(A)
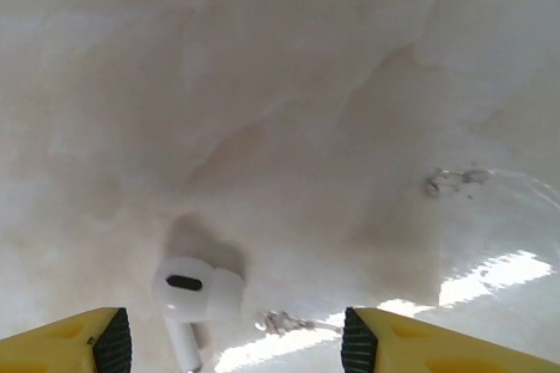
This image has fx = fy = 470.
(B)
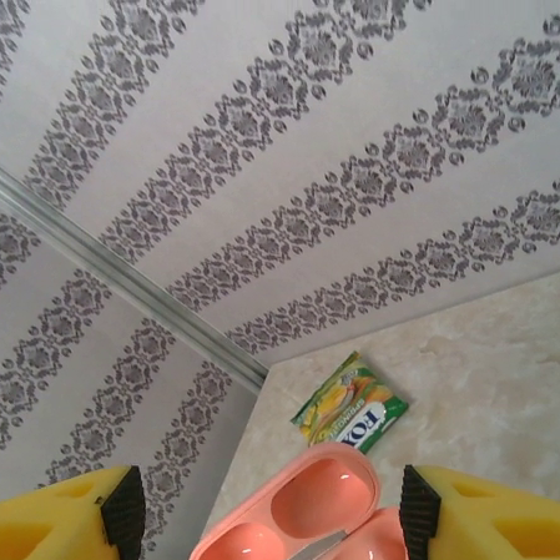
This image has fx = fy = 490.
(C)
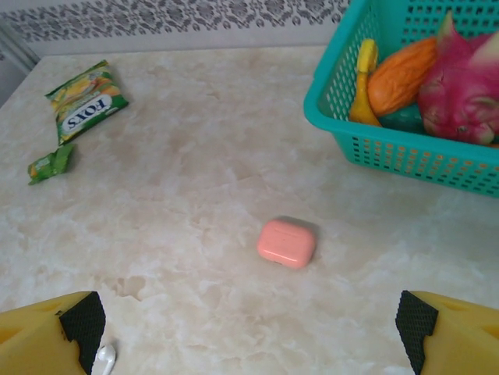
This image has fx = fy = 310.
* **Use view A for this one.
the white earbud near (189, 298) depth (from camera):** 0.120 m
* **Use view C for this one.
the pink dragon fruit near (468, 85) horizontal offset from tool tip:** 0.196 m to the right
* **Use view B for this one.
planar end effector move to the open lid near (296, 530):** 0.006 m to the right / 0.035 m down
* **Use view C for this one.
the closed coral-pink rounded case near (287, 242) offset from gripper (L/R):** 0.039 m to the right
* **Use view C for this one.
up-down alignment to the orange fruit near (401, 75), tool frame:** 0.041 m up
